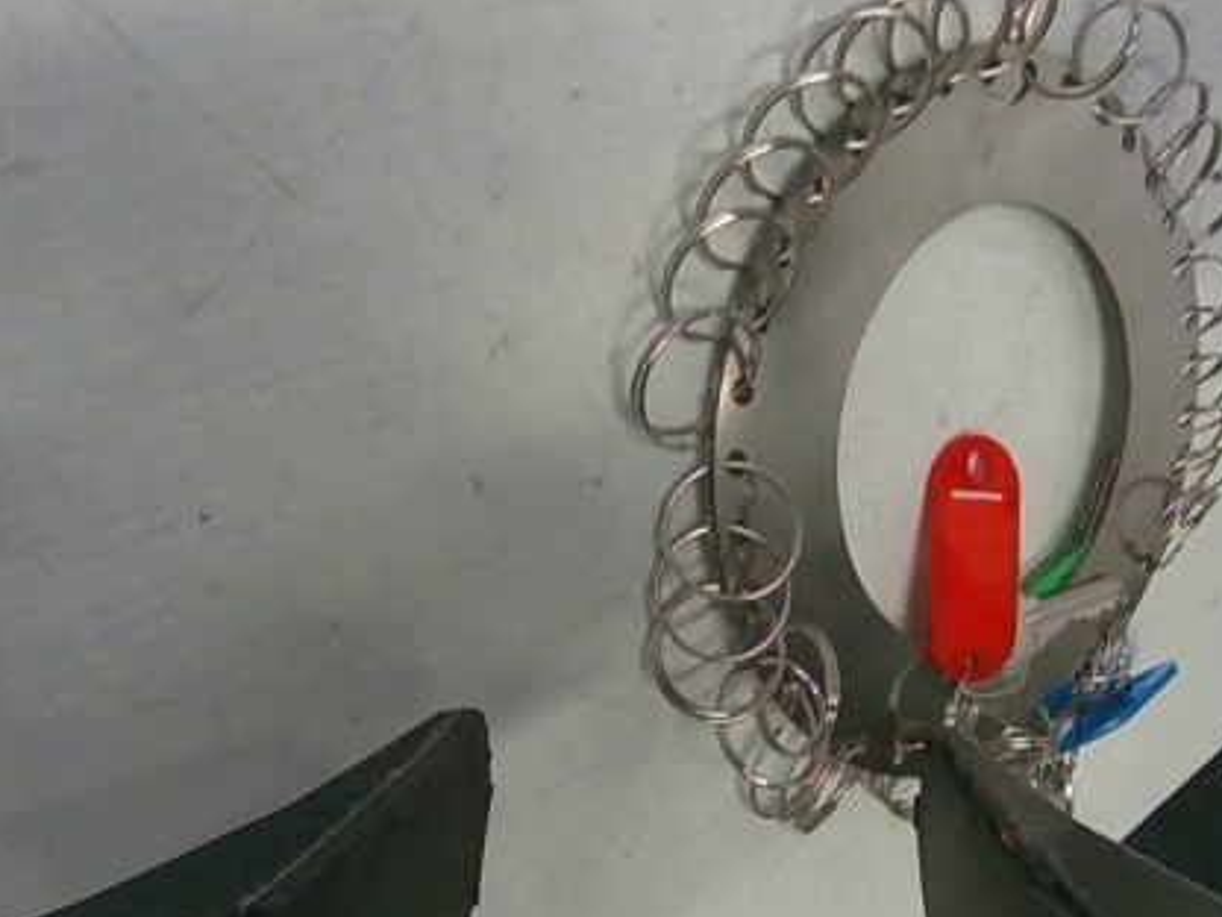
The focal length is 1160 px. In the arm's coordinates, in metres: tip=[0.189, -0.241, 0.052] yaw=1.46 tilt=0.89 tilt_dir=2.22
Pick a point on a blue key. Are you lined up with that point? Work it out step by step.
Blue key: pixel (1114, 700)
Spot straight below the gripper: (541, 664)
Offset right in the image ≈ 0.144 m
Offset up in the image ≈ -0.041 m
Image right, in the arm's axes = (cos(yaw), sin(yaw)) = (cos(1.46), sin(1.46)) = (0.111, 0.994)
Image up, in the arm's axes = (-sin(yaw), cos(yaw)) = (-0.994, 0.111)
Move = offset right · image right + offset up · image up = 0.144 · (0.111, 0.994) + (-0.041) · (-0.994, 0.111) = (0.057, 0.139) m
Target = tip + move = (0.189, -0.241) + (0.057, 0.139) = (0.246, -0.102) m
Distance to move = √(0.057² + 0.139²) = 0.150 m
Lined up (within 0.02 m)? 0.150 ≥ 0.02, so no
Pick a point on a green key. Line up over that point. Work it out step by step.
Green key: pixel (1058, 574)
Spot straight below the gripper: (541, 664)
Offset right in the image ≈ 0.129 m
Offset up in the image ≈ -0.010 m (as if seen from straight overhead; perspective puts the point's pixel above the landing spot)
Image right, in the arm's axes = (cos(yaw), sin(yaw)) = (cos(1.46), sin(1.46)) = (0.111, 0.994)
Image up, in the arm's axes = (-sin(yaw), cos(yaw)) = (-0.994, 0.111)
Move = offset right · image right + offset up · image up = 0.129 · (0.111, 0.994) + (-0.010) · (-0.994, 0.111) = (0.024, 0.127) m
Target = tip + move = (0.189, -0.241) + (0.024, 0.127) = (0.213, -0.114) m
Distance to move = √(0.024² + 0.127²) = 0.129 m
Lined up to begin with (within 0.02 m)? 0.129 ≥ 0.02, so no
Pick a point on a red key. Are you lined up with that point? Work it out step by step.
Red key: pixel (970, 554)
Spot straight below the gripper: (541, 664)
Offset right in the image ≈ 0.091 m
Offset up in the image ≈ 0.002 m
Image right, in the arm's axes = (cos(yaw), sin(yaw)) = (cos(1.46), sin(1.46)) = (0.111, 0.994)
Image up, in the arm's axes = (-sin(yaw), cos(yaw)) = (-0.994, 0.111)
Move = offset right · image right + offset up · image up = 0.091 · (0.111, 0.994) + 0.002 · (-0.994, 0.111) = (0.008, 0.091) m
Target = tip + move = (0.189, -0.241) + (0.008, 0.091) = (0.197, -0.150) m
Distance to move = √(0.008² + 0.091²) = 0.091 m
Lined up (within 0.02 m)? 0.091 ≥ 0.02, so no
